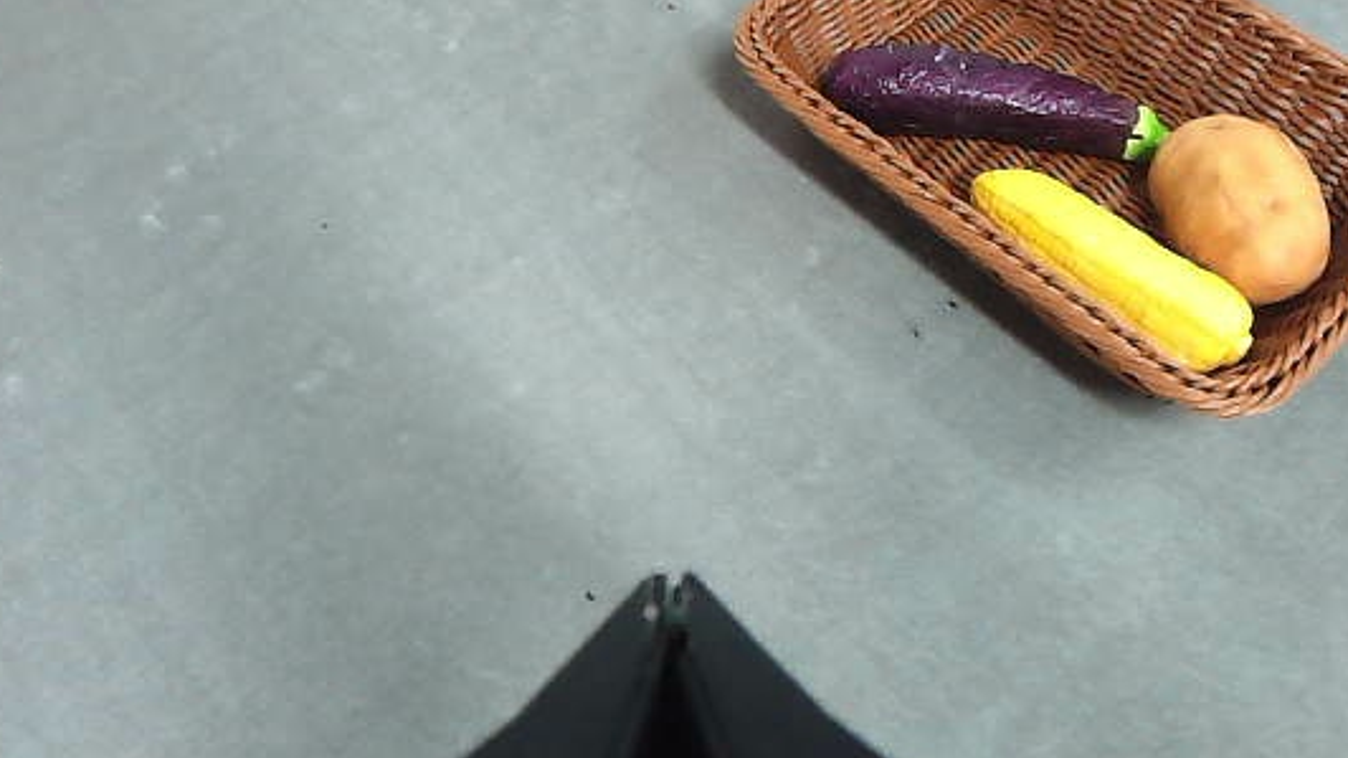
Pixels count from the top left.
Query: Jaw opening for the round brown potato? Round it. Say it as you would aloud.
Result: Nine centimetres.
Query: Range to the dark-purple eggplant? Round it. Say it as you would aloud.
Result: Fifty-five centimetres.
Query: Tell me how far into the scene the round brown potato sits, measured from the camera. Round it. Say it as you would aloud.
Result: Forty-nine centimetres.
